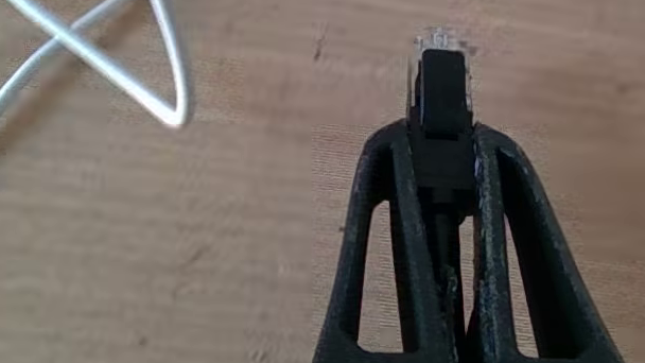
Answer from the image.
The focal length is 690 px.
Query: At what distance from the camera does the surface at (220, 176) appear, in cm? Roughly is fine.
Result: Roughly 15 cm
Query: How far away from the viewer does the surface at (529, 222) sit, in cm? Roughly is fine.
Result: Roughly 10 cm
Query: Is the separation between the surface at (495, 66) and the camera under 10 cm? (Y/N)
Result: N
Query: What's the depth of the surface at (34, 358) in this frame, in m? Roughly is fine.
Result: Roughly 0.13 m
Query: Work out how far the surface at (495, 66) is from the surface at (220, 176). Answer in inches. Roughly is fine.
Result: Roughly 3 in
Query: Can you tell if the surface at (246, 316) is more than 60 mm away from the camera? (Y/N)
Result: Y
